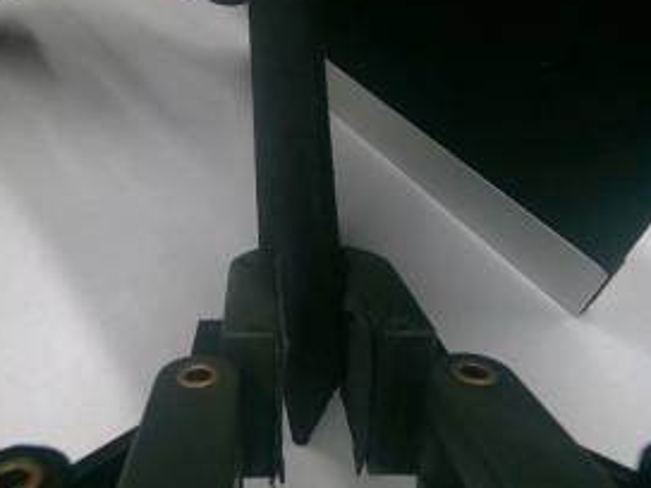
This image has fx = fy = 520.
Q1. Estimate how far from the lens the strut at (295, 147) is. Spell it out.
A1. nine centimetres

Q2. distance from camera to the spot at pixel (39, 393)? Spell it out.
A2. thirteen centimetres

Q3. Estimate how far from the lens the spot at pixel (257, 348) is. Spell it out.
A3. seven centimetres

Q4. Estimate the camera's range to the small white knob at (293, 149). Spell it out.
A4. can't see any small white knob

